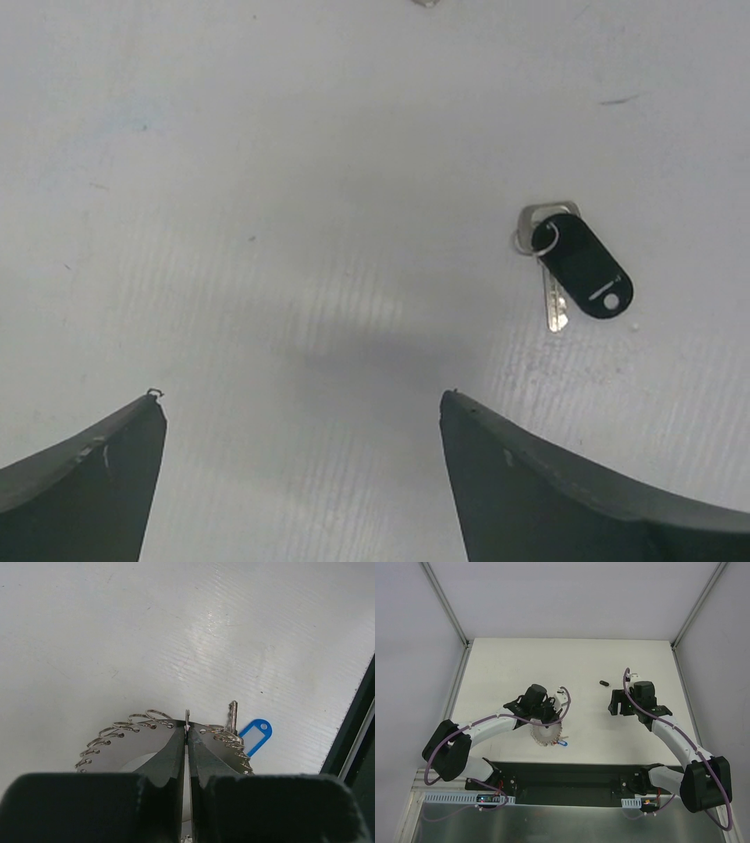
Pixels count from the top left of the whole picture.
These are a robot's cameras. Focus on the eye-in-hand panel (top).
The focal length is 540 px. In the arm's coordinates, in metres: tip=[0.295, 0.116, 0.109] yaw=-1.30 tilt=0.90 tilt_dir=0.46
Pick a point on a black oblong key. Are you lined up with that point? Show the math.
Black oblong key: pixel (583, 266)
Spot straight below the gripper: (352, 378)
Error right in the picture ≈ 0.095 m
Error up in the picture ≈ 0.047 m
Picture right, in the arm's axes = (cos(yaw), sin(yaw)) = (cos(-1.30), sin(-1.30)) = (0.267, -0.964)
Picture up, in the arm's axes = (-sin(yaw), cos(yaw)) = (0.964, 0.267)
Move = error right · picture right + error up · picture up = 0.095 · (0.267, -0.964) + 0.047 · (0.964, 0.267) = (0.071, -0.079) m
Goal = tip + move = (0.295, 0.116) + (0.071, -0.079) = (0.366, 0.037) m
Length of the move = √(0.071² + (-0.079)²) = 0.106 m
Lined up (within 0.02 m)? 0.106 ≥ 0.02, so no
